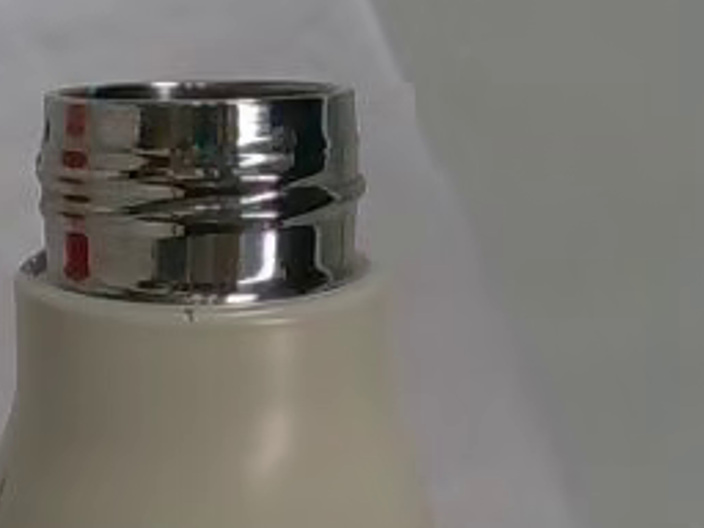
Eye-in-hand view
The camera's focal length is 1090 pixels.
Find how much deeper the spot at pixel <422, 23> is than the spot at pixel <441, 182> in this image. Roughly is fine. Don't use digits. Twenty-seven centimetres.
The spot at pixel <625, 163> closer than 60 centimetres to the lens? No.
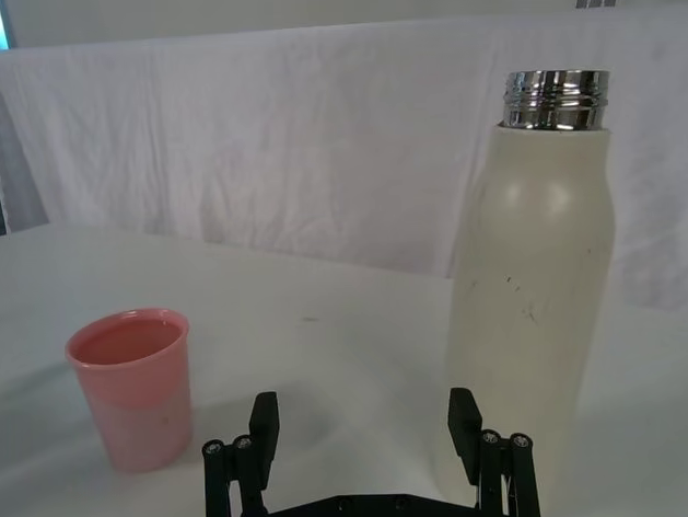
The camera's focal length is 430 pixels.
Find how much deeper the spot at pixel <47, 145> is than the spot at pixel <299, 167> in this image. Roughly is fine. Don't use digits. Nineteen centimetres.
The spot at pixel <39, 370> closer than 62 centimetres to the lens? Yes.
